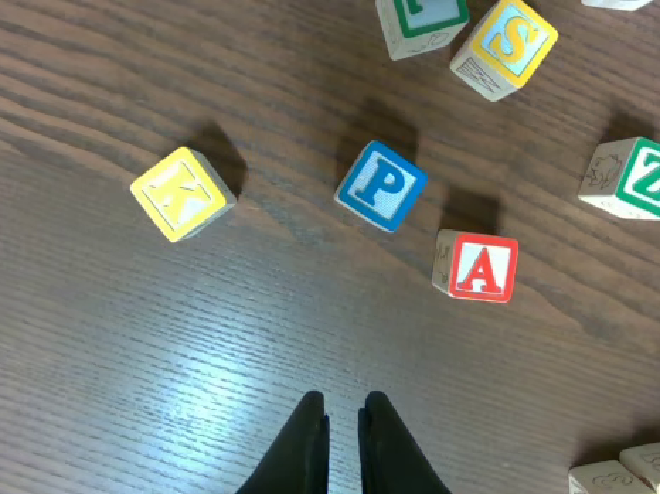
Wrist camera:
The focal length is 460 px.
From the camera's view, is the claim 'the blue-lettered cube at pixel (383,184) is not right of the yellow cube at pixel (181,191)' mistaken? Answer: yes
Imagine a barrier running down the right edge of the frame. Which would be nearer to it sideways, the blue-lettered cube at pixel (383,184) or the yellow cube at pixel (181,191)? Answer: the blue-lettered cube
